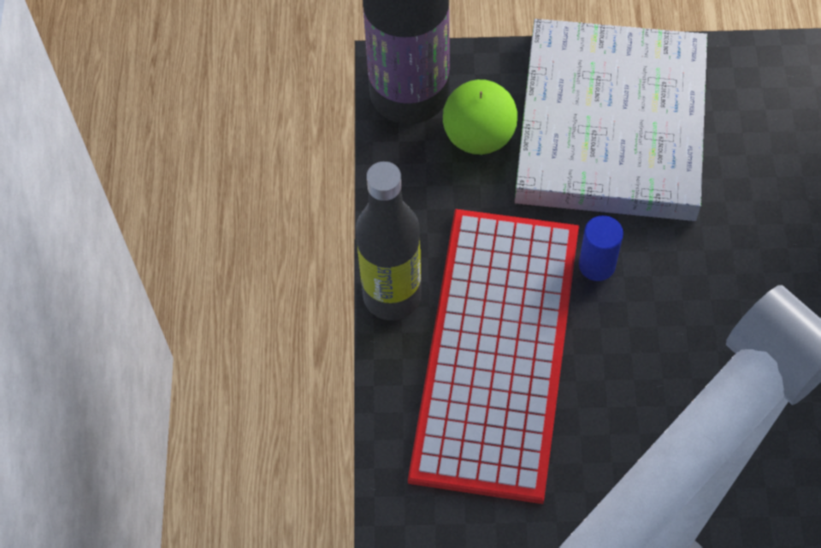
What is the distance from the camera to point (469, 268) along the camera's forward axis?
4.729ft

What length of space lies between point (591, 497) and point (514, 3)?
5.123ft

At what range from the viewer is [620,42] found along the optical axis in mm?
1550

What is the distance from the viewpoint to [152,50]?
268.9 cm

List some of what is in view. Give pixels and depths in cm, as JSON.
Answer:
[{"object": "keyboard", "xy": [495, 357], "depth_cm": 139.8}, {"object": "bottle", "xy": [388, 247], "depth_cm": 130.5}]

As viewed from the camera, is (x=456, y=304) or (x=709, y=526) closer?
(x=709, y=526)

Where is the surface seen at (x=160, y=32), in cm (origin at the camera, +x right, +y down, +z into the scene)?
(-48.0, -46.4, 270.9)

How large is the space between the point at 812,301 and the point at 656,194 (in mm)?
191

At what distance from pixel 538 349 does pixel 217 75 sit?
1.425 m

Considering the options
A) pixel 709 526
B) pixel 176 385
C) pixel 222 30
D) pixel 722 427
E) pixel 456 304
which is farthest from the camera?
pixel 222 30

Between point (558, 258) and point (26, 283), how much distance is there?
1.877 feet

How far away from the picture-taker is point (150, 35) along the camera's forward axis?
270.5 cm

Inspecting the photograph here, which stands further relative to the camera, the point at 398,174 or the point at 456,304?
the point at 456,304

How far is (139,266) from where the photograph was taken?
8.115ft

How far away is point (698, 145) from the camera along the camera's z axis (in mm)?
1486

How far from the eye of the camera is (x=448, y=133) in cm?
149.4

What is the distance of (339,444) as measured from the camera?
231.2cm

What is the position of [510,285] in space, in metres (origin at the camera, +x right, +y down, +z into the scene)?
(0.102, 0.012, 1.432)
